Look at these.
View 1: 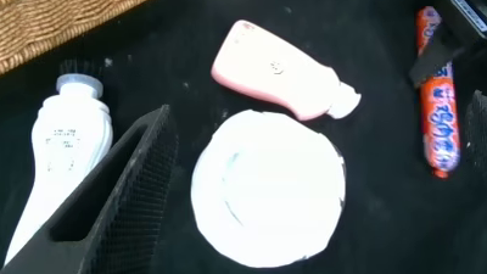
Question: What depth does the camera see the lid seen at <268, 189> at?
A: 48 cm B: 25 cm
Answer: B

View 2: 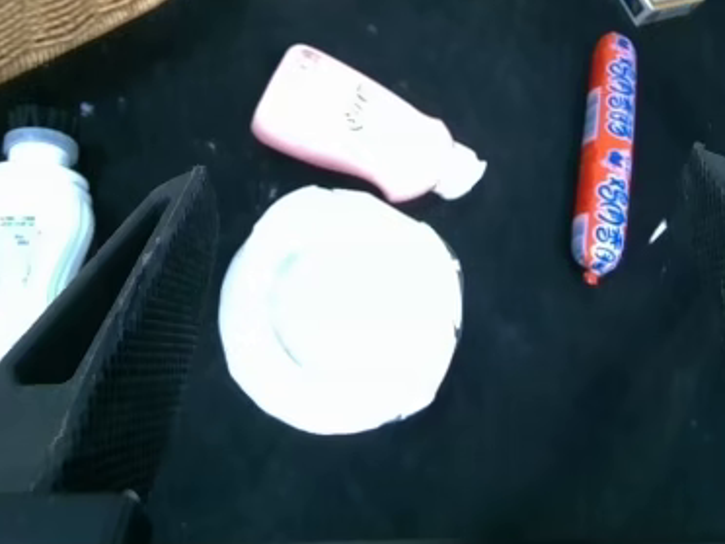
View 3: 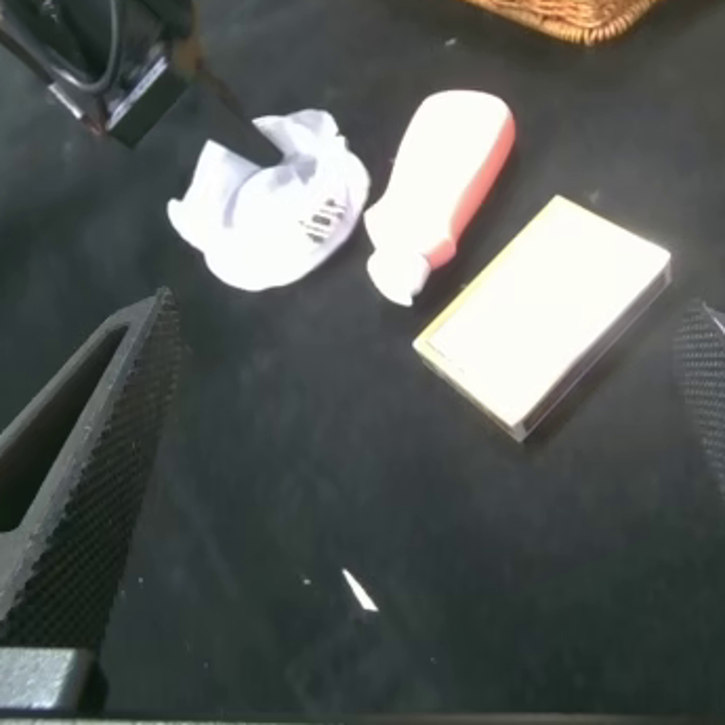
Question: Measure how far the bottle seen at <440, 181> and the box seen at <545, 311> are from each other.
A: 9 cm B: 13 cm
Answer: A

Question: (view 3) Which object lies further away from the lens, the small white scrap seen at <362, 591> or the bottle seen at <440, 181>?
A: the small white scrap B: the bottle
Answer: B

